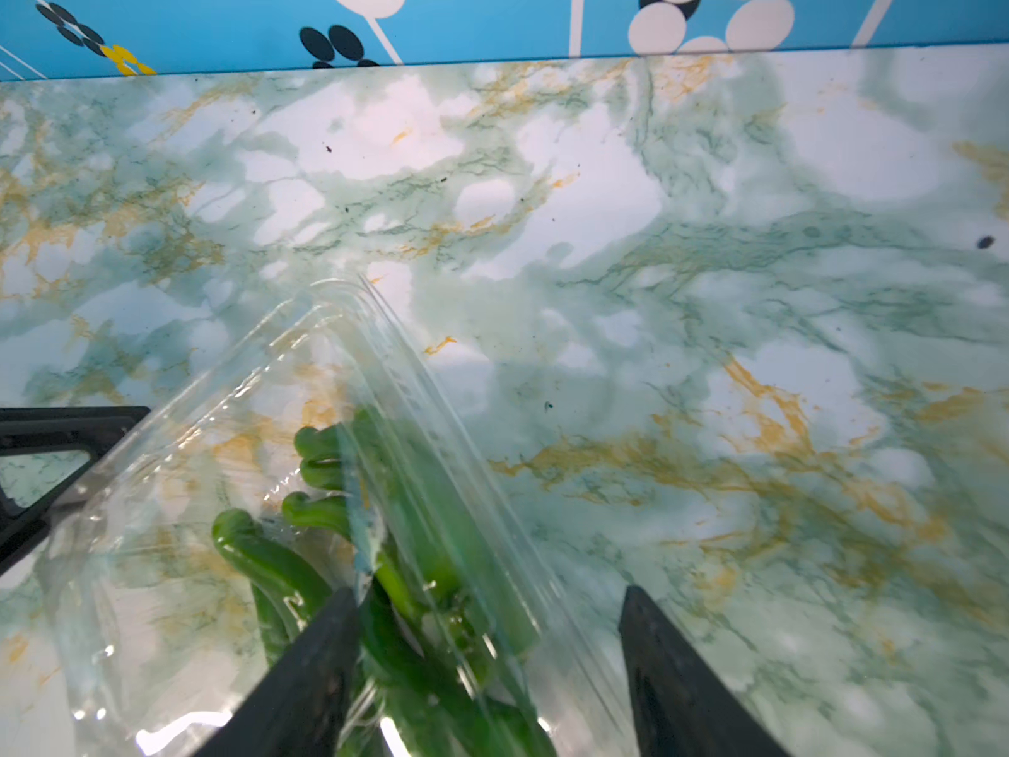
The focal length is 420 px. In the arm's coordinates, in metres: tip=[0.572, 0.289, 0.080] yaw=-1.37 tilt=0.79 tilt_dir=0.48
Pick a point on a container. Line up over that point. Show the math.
Container: pixel (161, 632)
Going straight down, the gripper lands at: (523, 571)
Gap right in the image ≈ -0.166 m
Gap up in the image ≈ -0.032 m
Image right, in the arm's axes = (cos(yaw), sin(yaw)) = (cos(-1.37), sin(-1.37)) = (0.199, -0.980)
Image up, in the arm's axes = (-sin(yaw), cos(yaw)) = (0.980, 0.199)
Move = gap right · image right + gap up · image up = -0.166 · (0.199, -0.980) + (-0.032) · (0.980, 0.199) = (-0.064, 0.156) m
New position = tip + move = (0.572, 0.289) + (-0.064, 0.156) = (0.508, 0.445) m
Length of the move = √((-0.064)² + 0.156²) = 0.169 m
Lined up already (within 0.02 m)? 0.169 ≥ 0.02, so no
